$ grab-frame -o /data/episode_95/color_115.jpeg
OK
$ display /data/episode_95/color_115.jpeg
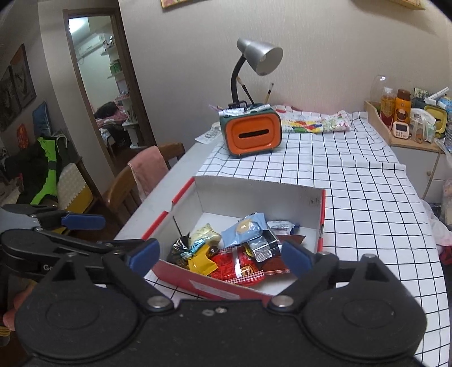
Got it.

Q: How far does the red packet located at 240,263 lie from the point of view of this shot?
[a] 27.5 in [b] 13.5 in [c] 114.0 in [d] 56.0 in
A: [b]
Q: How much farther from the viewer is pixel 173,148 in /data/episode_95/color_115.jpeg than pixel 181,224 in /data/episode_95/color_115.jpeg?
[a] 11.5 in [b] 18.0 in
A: [b]
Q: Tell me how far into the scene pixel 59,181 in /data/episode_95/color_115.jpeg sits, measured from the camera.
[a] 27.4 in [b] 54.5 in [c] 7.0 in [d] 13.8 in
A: [b]
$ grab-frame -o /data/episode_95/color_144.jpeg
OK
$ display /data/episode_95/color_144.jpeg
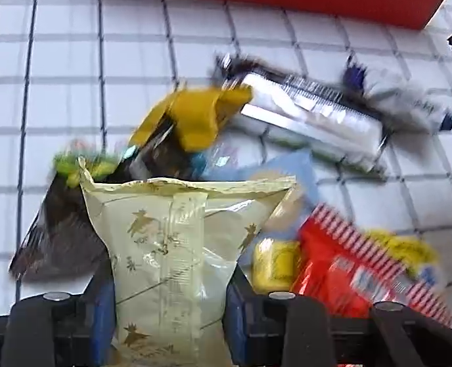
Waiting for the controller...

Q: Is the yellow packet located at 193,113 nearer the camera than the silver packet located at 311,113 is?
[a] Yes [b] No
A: [a]
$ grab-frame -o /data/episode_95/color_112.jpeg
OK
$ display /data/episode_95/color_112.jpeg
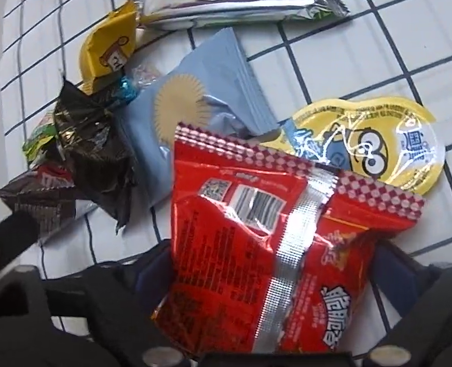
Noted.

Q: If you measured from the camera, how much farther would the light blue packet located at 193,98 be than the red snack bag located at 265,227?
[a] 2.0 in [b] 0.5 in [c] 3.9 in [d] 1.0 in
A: [a]
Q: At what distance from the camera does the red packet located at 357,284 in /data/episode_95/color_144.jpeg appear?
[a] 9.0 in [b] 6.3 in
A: [a]
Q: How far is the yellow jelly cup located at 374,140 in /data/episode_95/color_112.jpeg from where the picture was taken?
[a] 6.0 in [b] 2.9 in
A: [a]
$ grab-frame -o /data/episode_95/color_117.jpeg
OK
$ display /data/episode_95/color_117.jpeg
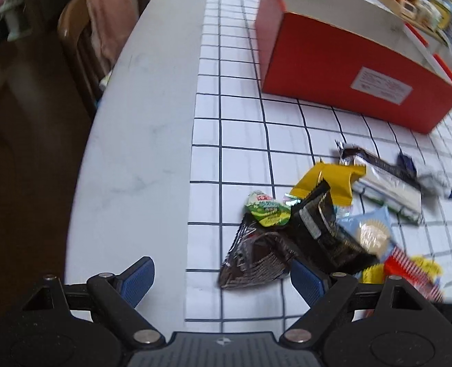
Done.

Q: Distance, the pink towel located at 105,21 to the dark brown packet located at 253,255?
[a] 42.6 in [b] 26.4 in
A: [b]
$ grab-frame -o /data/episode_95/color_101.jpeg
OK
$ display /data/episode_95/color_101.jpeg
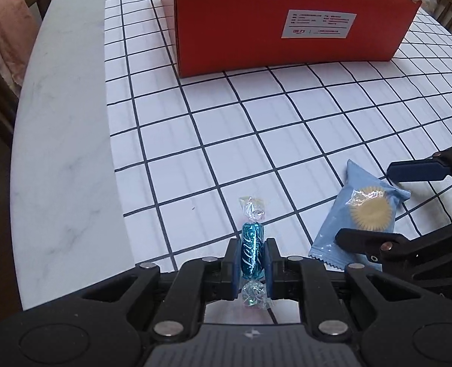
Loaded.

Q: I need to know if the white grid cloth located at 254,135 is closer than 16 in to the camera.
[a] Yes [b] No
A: [a]
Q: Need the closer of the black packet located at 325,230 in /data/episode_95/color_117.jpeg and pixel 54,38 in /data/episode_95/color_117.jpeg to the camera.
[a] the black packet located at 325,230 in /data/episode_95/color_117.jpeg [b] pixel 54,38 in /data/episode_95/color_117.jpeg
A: [a]
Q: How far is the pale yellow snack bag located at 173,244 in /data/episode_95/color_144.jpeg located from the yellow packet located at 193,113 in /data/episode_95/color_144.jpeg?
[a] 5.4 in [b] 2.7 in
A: [a]
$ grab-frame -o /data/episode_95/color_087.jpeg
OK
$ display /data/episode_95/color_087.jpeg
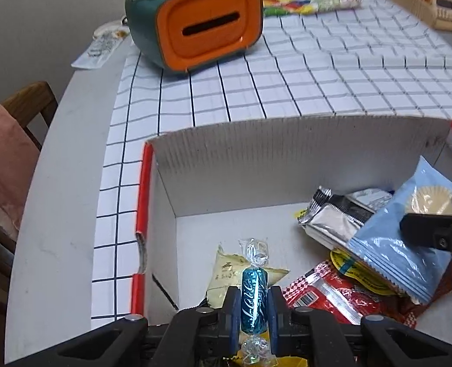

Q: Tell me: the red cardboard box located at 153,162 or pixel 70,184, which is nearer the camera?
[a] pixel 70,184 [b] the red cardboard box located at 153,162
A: [b]
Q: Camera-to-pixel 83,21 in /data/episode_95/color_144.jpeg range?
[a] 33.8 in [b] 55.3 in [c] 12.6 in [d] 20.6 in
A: [c]
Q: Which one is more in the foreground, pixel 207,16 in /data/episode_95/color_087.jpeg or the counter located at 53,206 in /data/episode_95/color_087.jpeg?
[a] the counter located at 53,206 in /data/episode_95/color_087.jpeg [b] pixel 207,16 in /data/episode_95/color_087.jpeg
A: [a]
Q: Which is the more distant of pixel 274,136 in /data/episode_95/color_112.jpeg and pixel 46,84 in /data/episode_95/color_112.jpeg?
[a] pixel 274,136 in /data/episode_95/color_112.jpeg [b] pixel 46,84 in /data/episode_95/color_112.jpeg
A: [b]
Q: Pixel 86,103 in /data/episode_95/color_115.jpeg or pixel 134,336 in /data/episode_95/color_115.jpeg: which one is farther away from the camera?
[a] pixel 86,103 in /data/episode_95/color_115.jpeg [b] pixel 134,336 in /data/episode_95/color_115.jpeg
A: [a]
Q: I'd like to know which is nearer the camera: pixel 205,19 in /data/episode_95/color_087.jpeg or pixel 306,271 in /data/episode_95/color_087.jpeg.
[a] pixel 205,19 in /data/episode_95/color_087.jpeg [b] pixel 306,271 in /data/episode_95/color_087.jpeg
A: [b]
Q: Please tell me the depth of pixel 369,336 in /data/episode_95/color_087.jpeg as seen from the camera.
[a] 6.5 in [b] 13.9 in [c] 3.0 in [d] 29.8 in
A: [c]
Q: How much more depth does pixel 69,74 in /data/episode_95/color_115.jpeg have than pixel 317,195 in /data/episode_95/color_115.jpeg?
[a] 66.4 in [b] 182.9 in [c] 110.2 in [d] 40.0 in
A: [d]
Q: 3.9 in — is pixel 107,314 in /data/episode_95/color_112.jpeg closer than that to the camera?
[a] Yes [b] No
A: [a]
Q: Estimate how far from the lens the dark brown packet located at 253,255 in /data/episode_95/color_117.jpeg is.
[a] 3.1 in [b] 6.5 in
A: [b]
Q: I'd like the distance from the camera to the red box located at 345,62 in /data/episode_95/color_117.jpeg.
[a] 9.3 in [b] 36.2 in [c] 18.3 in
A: [a]
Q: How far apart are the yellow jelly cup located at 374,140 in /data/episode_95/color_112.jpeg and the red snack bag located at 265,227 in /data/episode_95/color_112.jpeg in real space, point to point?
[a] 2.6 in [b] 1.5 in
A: [a]
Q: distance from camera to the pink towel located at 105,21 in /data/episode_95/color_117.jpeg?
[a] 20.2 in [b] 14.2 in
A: [a]
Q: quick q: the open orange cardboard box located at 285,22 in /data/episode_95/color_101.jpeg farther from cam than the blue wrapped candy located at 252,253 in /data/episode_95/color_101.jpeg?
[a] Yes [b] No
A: [a]
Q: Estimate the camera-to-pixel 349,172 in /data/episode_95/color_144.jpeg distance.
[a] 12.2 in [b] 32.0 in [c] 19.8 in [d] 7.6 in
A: [a]
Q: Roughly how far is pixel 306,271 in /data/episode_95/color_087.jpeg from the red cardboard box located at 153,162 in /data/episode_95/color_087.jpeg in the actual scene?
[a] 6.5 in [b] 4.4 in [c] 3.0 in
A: [a]
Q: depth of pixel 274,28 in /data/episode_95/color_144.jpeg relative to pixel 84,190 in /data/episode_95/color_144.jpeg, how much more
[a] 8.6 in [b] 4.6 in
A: [a]
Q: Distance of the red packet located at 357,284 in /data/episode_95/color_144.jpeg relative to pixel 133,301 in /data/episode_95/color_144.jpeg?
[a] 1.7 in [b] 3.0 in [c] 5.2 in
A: [c]
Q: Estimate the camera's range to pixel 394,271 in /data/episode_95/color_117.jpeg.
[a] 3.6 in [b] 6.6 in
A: [b]
